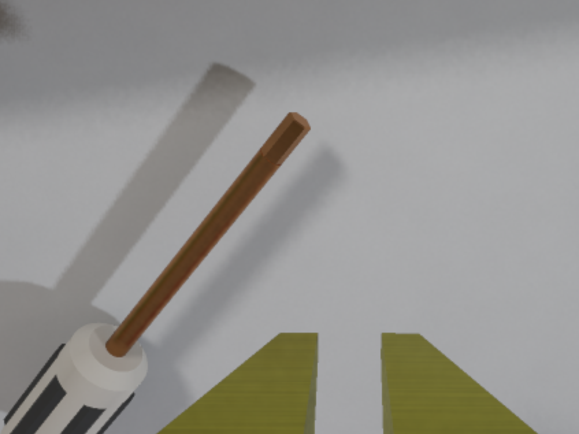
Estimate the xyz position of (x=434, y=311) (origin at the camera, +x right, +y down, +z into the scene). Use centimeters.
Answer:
(3.6, 2.3, 15.8)

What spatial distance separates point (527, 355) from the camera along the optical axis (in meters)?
0.161

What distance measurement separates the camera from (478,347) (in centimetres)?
16.2

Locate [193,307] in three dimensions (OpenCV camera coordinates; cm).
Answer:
(-2.3, 2.2, 16.5)

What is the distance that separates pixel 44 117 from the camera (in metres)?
0.145

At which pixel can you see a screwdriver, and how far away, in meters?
(110, 355), 0.157 meters

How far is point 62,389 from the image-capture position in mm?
156

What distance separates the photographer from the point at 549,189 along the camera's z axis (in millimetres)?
139

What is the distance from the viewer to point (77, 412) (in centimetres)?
15.8

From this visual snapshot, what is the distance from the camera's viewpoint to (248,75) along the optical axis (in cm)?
13.5

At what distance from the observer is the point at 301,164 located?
14.3cm
